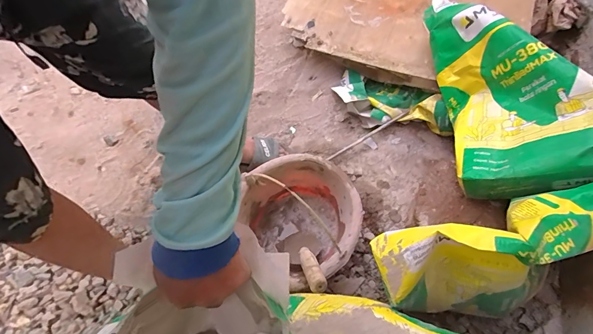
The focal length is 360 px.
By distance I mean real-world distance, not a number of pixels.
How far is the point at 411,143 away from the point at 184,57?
3.166 ft

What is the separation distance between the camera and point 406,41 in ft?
3.591

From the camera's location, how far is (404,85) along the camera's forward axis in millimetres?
1125

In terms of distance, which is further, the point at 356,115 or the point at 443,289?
the point at 356,115

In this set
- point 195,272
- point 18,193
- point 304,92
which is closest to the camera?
point 195,272

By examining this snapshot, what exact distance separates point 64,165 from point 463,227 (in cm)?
99.6

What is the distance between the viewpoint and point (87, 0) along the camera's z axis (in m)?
0.501

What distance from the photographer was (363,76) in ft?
3.801

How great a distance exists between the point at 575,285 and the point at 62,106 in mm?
1405

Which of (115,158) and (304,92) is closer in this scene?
(115,158)

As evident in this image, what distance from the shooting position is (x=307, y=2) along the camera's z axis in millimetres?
1256

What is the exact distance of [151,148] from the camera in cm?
108.1

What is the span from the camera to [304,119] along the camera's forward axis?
1148 mm

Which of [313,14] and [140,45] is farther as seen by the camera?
[313,14]

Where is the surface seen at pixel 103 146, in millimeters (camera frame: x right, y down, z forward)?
(-525, -60, 1069)

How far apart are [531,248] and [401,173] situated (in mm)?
544

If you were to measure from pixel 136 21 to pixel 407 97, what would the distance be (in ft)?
2.674

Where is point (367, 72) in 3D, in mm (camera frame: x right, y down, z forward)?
(242, -319, 1185)

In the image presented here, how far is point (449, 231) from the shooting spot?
0.591 metres

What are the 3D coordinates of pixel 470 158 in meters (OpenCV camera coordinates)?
(0.398, -0.019, 0.787)

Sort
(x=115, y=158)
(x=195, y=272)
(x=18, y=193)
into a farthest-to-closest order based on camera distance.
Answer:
(x=115, y=158)
(x=18, y=193)
(x=195, y=272)

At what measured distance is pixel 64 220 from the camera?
26.69 inches

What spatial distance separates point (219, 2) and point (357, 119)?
3.071 ft
